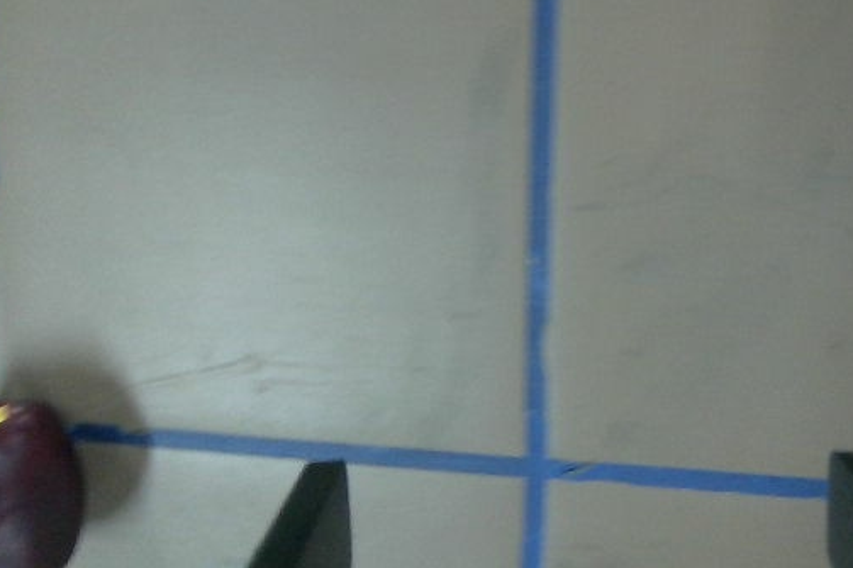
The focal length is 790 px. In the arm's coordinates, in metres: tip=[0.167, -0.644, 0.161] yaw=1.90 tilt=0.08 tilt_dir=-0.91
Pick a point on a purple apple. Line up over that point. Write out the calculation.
Purple apple: at (31, 473)
Going straight down, the gripper lands at: (586, 284)
Error right in the picture ≈ -0.238 m
Error up in the picture ≈ -0.078 m
Picture right, in the arm's axes = (cos(yaw), sin(yaw)) = (cos(1.90), sin(1.90)) = (-0.323, 0.946)
Picture up, in the arm's axes = (-sin(yaw), cos(yaw)) = (-0.946, -0.323)
Move = error right * picture right + error up * picture up = -0.238 * (-0.323, 0.946) + (-0.078) * (-0.946, -0.323) = (0.151, -0.200) m
Target = tip + move = (0.167, -0.644) + (0.151, -0.200) = (0.318, -0.844) m
Distance to move = sqrt(0.151^2 + (-0.200)^2) = 0.251 m
Lined up before moving (within 0.02 m)? 0.251 >= 0.02, so no
